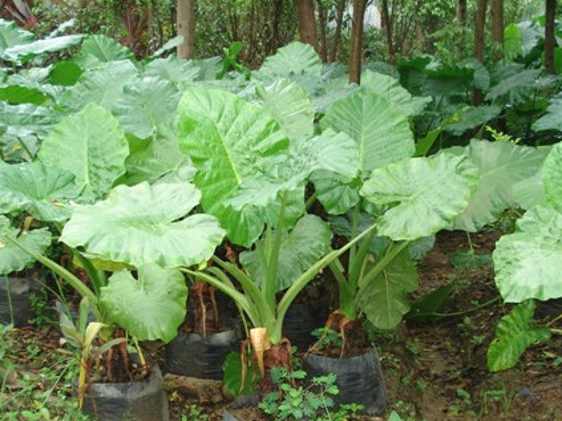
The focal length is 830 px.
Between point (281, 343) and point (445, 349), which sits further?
point (445, 349)

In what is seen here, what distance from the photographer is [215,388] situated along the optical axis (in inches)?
117

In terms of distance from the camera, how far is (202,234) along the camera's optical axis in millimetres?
2114

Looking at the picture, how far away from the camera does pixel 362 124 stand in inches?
110

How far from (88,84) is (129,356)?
3.72ft

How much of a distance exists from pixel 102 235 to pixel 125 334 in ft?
2.58

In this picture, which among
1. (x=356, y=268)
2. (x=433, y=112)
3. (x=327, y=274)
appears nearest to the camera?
(x=356, y=268)

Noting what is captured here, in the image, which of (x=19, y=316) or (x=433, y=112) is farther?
(x=433, y=112)

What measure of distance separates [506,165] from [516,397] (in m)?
0.88

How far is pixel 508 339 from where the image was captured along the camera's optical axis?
2.54 m

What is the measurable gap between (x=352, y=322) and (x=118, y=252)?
3.75 feet

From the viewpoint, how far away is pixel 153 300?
2545 mm

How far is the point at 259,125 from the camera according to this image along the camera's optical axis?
2490 mm

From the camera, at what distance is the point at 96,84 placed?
3244 mm

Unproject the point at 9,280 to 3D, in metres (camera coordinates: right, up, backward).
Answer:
(-1.13, -0.29, -3.41)

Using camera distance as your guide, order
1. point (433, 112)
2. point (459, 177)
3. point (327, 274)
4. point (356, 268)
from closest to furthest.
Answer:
point (459, 177), point (356, 268), point (327, 274), point (433, 112)

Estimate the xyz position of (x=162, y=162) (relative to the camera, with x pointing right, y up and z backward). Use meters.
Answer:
(-0.42, 0.17, -2.90)

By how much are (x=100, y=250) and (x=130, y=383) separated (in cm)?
76

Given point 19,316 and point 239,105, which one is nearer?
point 239,105

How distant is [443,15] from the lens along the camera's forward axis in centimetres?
1252

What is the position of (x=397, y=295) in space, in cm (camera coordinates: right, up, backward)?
(42, -31, -299)

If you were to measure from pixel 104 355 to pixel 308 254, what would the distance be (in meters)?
0.75

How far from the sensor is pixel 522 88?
4.50 meters
